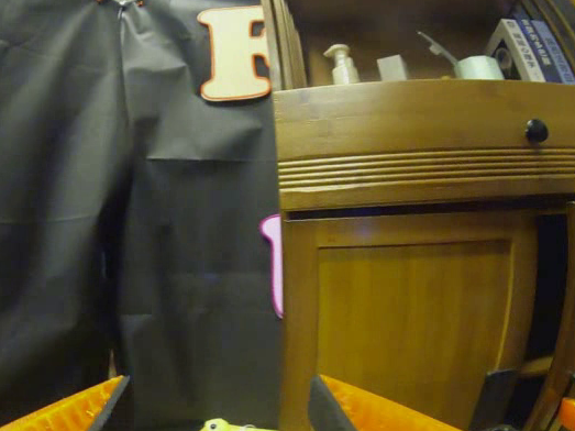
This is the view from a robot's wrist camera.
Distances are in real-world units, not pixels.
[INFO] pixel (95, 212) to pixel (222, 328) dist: 386 millimetres
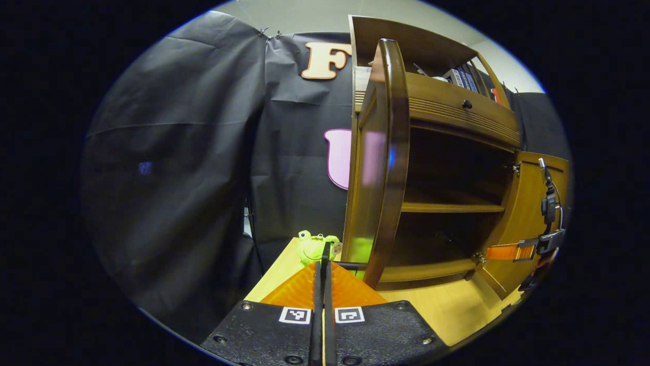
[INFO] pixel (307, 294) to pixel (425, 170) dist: 682 millimetres
